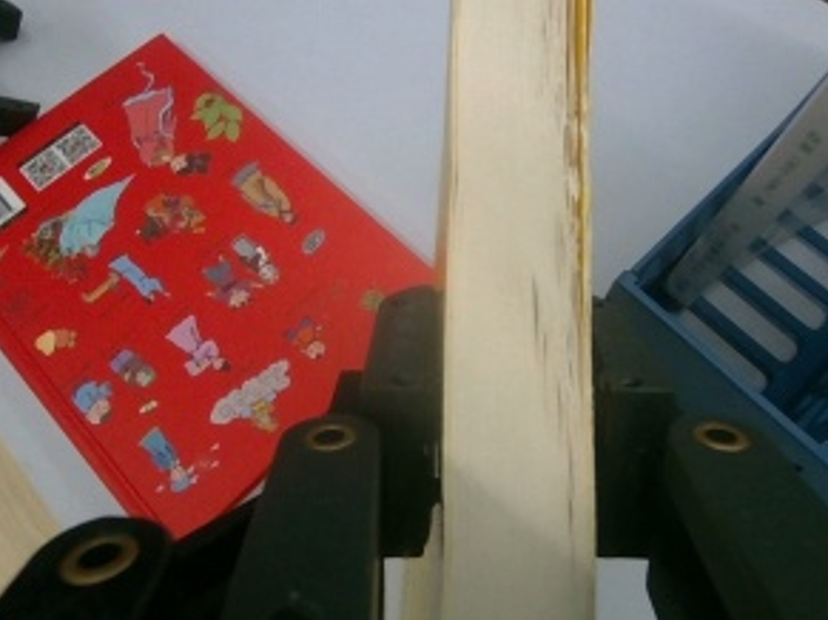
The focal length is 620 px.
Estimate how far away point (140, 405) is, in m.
0.286
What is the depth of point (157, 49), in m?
0.365
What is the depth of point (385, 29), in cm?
37.8
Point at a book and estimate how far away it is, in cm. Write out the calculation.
Location: (172, 271)
Opposite edges: (32, 388), (312, 164)
Span in the image = sqrt((312 - 32)**2 + (388 - 164)**2) = 359 px
Real span ~ 17.5 cm
Distance from the camera = focal length * real span / span in the image = 620 * 17.5 / 359 = 30.2 cm
